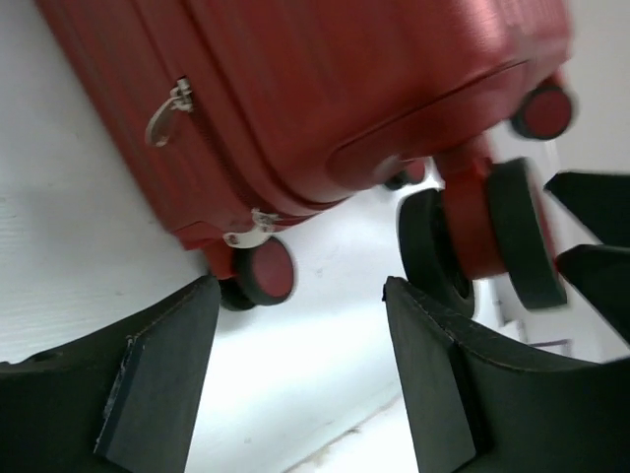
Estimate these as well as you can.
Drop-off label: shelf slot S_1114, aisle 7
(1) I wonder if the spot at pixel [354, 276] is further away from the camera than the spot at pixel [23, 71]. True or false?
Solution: true
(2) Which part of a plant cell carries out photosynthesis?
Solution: The chloroplast
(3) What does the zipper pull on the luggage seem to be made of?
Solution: It seems to be made of metal.
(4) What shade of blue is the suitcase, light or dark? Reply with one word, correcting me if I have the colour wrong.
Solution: Red
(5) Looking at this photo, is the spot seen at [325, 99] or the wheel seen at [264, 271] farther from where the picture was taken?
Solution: the wheel
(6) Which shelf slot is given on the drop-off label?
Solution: Slot S_1114
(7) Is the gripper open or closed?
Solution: It is open
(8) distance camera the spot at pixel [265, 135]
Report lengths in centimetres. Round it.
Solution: 16 centimeters
